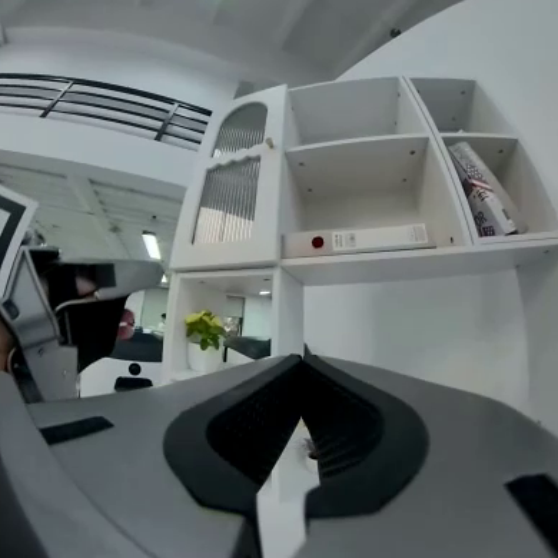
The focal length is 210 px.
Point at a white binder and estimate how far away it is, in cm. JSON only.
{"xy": [361, 239], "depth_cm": 42.8}
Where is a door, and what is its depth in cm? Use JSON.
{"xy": [232, 185], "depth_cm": 55.0}
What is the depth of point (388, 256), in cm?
40.4
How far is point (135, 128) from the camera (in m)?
1.893
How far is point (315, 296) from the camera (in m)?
1.486
